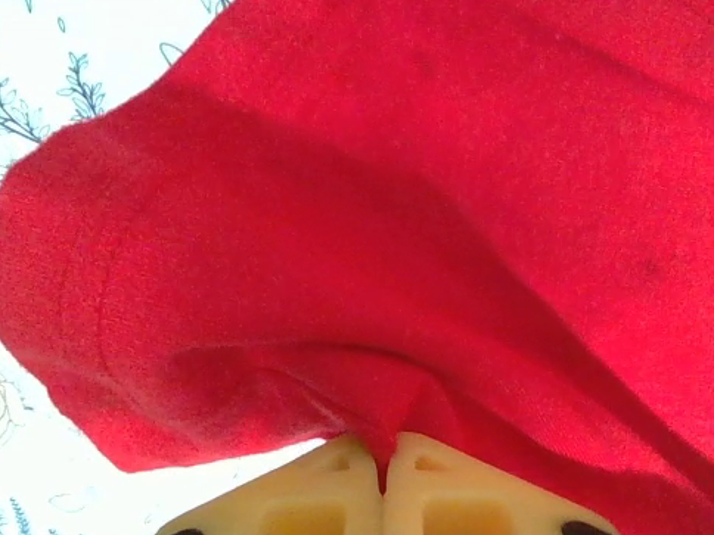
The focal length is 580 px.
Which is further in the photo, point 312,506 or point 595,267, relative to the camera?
point 595,267

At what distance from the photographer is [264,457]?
0.145 metres

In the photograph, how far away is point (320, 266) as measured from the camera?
13.4cm

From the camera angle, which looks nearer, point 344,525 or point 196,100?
point 344,525

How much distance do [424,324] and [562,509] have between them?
7.2cm

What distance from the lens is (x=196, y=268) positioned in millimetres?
129

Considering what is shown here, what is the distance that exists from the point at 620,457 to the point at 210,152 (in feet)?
0.410

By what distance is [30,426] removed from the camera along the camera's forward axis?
0.143 metres

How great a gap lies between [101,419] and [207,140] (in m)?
0.072

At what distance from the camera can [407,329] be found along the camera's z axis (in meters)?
0.136

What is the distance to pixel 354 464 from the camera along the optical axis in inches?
3.16

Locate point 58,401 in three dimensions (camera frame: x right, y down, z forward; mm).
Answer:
(-73, 33, 142)

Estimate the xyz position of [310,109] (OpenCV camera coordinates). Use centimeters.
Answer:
(-1.1, -3.7, 13.4)

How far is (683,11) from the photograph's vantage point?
13.2cm

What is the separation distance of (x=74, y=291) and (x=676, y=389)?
0.480 feet

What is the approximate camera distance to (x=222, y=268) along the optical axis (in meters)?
0.130

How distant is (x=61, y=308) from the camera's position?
0.436 feet

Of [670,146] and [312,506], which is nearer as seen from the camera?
[312,506]

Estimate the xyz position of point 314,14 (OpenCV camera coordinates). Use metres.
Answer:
(-0.010, -0.059, 0.131)

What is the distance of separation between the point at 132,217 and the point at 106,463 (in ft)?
0.206

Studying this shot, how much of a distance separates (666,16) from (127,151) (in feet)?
0.427
